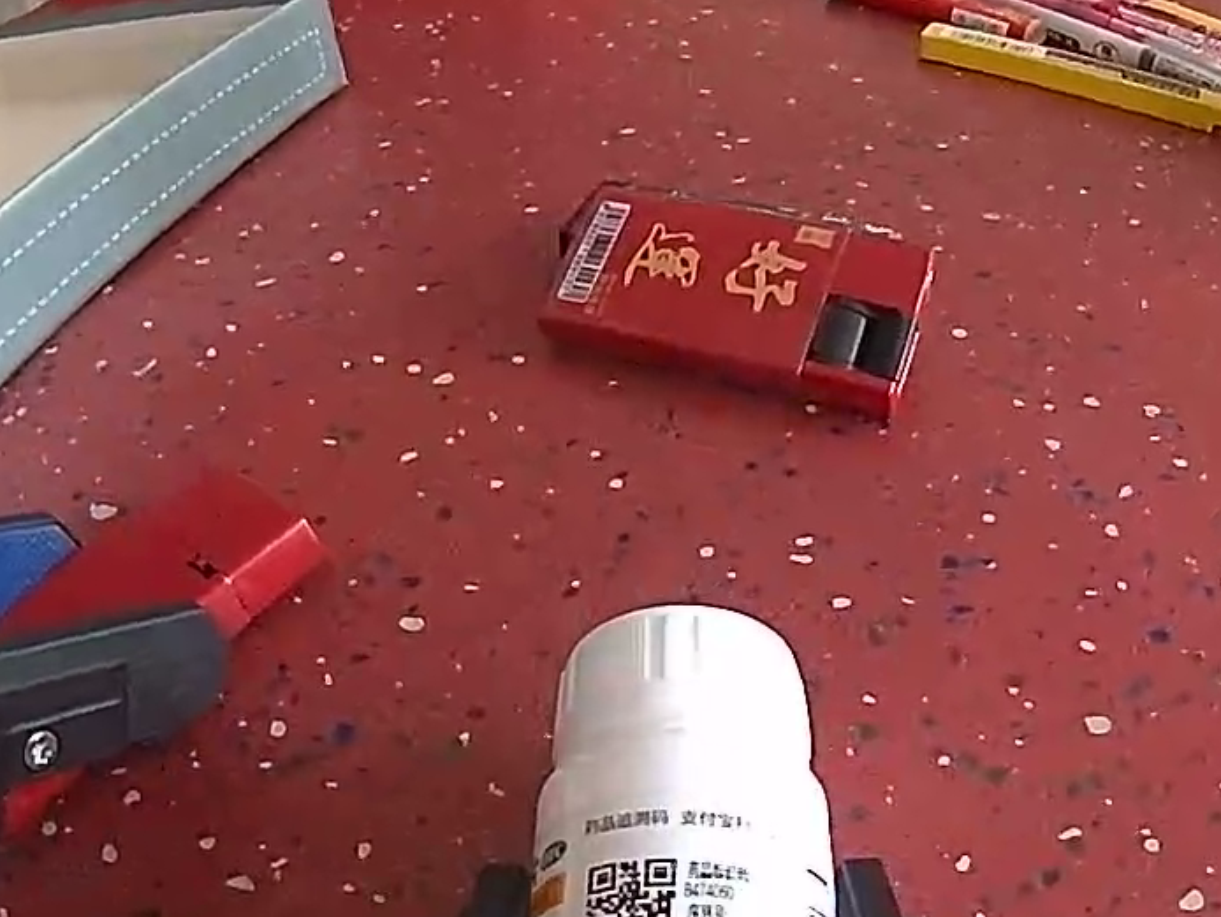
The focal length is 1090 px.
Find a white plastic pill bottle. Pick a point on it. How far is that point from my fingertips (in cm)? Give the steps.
Where the fingertips would meet: pixel (691, 916), depth ≈ 12.9 cm
White plastic pill bottle: pixel (683, 893), depth ≈ 9.7 cm
Forward = object depth - fingertip depth = 9.7 - 12.9 = -3.2 cm
Right of the fingertips ≈ -0.1 cm
Down from the fingertips ≈ -1.1 cm
Distance = sqrt(forward^2 + right^2 + down^2) = sqrt((-3.2)^2 + (-0.1)^2 + (-1.1)^2) = 3.4 cm
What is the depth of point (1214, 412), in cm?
18.6
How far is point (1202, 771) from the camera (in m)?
0.138
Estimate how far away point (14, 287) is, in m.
0.199
